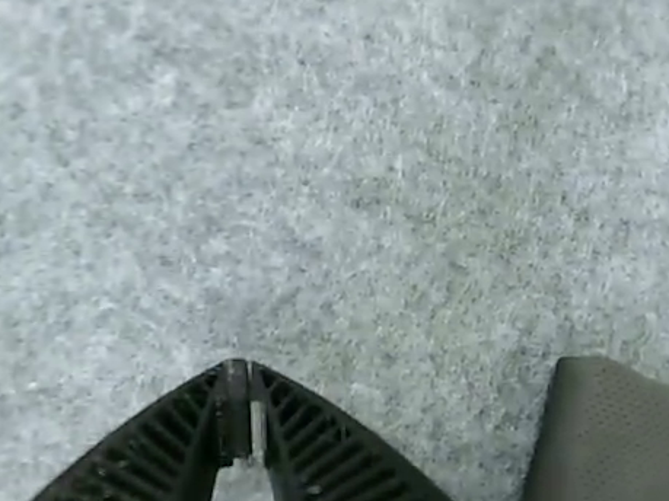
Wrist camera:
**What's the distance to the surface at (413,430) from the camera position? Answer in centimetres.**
13.0cm

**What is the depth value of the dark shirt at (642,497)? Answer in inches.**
5.2in

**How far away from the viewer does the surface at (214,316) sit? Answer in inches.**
4.8in

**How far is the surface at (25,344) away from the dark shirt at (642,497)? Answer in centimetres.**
11.9cm

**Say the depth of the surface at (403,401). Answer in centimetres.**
13.0cm

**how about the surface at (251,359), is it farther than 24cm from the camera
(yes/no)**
No

